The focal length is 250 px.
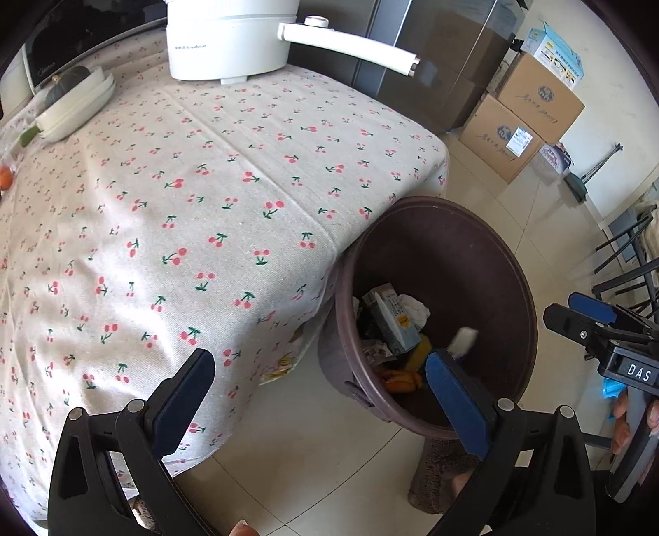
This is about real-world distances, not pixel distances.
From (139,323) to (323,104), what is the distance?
322mm

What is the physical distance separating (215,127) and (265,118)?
58mm

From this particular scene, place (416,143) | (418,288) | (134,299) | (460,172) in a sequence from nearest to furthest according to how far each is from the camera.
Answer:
(134,299)
(416,143)
(418,288)
(460,172)

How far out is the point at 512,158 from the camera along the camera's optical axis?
0.793 metres

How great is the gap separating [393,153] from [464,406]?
0.253 meters

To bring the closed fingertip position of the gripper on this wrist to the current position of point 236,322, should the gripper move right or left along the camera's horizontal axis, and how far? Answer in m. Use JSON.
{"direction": "left", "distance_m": 0.050}

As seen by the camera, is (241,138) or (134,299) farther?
(241,138)

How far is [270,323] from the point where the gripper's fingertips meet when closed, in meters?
0.049

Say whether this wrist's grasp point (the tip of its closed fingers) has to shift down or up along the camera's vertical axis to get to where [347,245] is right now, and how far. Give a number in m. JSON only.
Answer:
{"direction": "up", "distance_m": 0.059}

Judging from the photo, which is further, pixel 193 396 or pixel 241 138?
pixel 241 138

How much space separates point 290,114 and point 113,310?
0.881 feet

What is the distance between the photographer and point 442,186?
0.997ft

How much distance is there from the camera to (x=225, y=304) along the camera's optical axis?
0.141 meters

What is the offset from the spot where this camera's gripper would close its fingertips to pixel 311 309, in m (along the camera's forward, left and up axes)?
(0.084, 0.009, 0.008)

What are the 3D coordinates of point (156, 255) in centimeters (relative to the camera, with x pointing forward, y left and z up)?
(14.6, 11.4, 1.5)

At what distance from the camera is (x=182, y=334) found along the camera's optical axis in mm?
130

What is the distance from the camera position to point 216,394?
0.458ft

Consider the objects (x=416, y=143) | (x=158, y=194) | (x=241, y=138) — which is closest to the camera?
(x=158, y=194)

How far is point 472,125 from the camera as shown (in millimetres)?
833

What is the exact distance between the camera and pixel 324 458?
373 millimetres

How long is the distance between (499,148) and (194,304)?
1.248 metres

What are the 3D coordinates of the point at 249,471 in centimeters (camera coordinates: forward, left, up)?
(33.1, 12.6, -33.4)

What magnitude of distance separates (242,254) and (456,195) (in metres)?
0.783

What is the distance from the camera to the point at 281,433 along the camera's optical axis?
0.375 m

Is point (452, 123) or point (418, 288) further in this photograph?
point (452, 123)

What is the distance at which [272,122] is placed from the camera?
9.33 inches

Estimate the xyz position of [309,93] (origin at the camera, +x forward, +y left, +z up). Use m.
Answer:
(0.292, 0.018, 0.264)
